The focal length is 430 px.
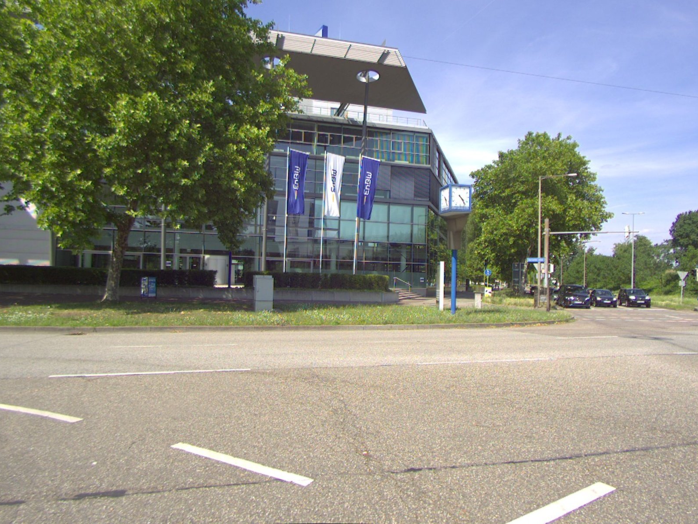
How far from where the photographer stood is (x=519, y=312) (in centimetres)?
1821

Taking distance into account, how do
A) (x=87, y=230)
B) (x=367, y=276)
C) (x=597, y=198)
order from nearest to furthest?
(x=87, y=230) < (x=367, y=276) < (x=597, y=198)

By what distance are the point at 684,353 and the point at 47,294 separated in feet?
83.5

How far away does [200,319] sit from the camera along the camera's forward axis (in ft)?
42.4

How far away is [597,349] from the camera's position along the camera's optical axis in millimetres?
9165

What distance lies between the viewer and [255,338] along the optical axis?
33.9ft

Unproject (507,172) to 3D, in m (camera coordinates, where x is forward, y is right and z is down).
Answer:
(41.36, 14.85, -8.05)

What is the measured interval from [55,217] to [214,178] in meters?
5.50

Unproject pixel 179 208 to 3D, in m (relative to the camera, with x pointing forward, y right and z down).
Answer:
(15.25, -6.16, -1.85)

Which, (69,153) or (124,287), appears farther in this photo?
(124,287)

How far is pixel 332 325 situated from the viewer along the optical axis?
44.6ft

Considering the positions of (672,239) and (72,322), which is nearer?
(72,322)

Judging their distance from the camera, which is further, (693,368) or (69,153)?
(69,153)

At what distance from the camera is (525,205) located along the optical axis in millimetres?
36949

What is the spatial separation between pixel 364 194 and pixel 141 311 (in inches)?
828

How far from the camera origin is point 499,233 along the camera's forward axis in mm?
39889

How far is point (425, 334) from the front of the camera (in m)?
11.4

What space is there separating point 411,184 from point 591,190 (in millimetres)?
16396

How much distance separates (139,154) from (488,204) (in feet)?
115

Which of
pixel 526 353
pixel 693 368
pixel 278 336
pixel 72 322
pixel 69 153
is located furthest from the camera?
pixel 69 153

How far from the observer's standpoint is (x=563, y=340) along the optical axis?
10.5 meters

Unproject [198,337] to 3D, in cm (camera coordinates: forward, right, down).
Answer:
(1016, -363, 175)

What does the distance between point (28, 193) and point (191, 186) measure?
16.3ft
